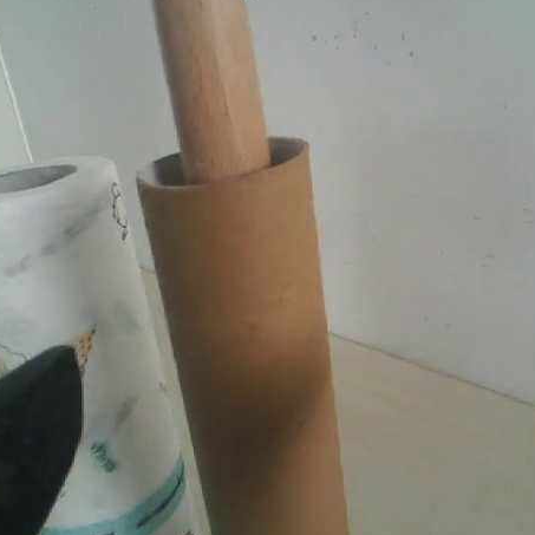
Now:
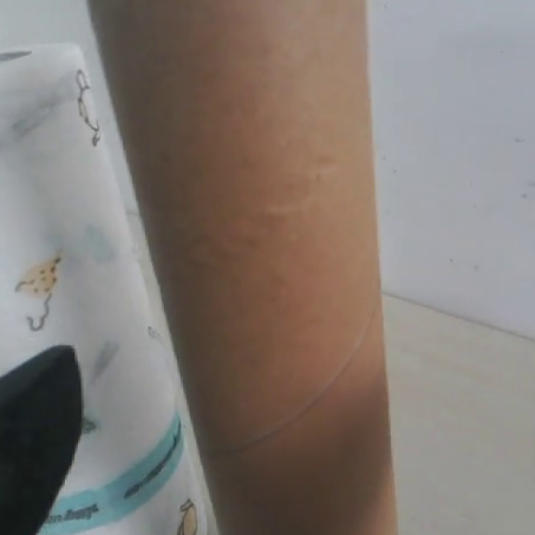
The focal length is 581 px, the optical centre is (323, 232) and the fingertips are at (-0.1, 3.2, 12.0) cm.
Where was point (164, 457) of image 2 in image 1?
[170, 494]
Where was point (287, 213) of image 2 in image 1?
[260, 321]
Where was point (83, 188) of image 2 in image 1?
[114, 274]
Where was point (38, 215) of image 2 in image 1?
[80, 297]
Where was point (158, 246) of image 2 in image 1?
[177, 340]
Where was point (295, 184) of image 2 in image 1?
[265, 304]
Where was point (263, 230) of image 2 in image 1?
[245, 332]
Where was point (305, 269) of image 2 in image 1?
[274, 356]
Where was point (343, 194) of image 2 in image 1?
[298, 306]
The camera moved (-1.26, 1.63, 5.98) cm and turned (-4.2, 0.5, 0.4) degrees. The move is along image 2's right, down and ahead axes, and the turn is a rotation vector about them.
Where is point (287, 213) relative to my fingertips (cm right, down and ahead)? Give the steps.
In image 1: (260, 321)
Lens distortion: small
With the camera's turn undone = (260, 321) rotated by (4.2, -0.5, -0.4) degrees = (256, 278)
Parallax in y = 278 − 213 = 65 px
Pixels from centre = 278 − 232 = 46 px
Depth = (focal length × move down − pixels from centre × move ahead) ÷ parallax = (581 × 1.63 − 46 × 5.98) ÷ 65 = (947.03 − 275.08) ÷ 65 = 671.95 ÷ 65 = 10.3 cm
Right of the camera = (x − centre x) × depth ÷ focal length = (287 − 323) × 10.3 ÷ 581 = -0.6 cm
Down from the camera = (y − centre y) × depth ÷ focal length = (213 − 232) × 10.3 ÷ 581 = -0.3 cm
Offset = (right, down, depth) − fingertips = (-0.6, -0.3, 10.3) − (-0.1, 3.2, 12.0) = (-0.5, -3.5, -1.7) cm
Is that point where the fingertips would close? no
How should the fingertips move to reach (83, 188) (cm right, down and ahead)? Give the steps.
In image 1: (114, 274)
Lens distortion: small
With the camera's turn undone = (114, 274) rotated by (4.2, -0.5, -0.4) degrees = (109, 233)
Parallax in y = 233 − 188 = 45 px
Pixels from centre = 233 − 232 = 1 px
Depth = (focal length × move down − pixels from centre × move ahead) ÷ parallax = (581 × 1.63 − 1 × 5.98) ÷ 45 = (947.03 − 5.98) ÷ 45 = 941.05 ÷ 45 = 20.9 cm
Right of the camera = (x − centre x) × depth ÷ focal length = (83 − 323) × 20.9 ÷ 581 = -8.6 cm
Down from the camera = (y − centre y) × depth ÷ focal length = (188 − 232) × 20.9 ÷ 581 = -1.6 cm
Offset = (right, down, depth) − fingertips = (-8.6, -1.6, 20.9) − (-0.1, 3.2, 12.0) = (-8.5, -4.8, 8.9) cm
Is that point where the fingertips would close? no
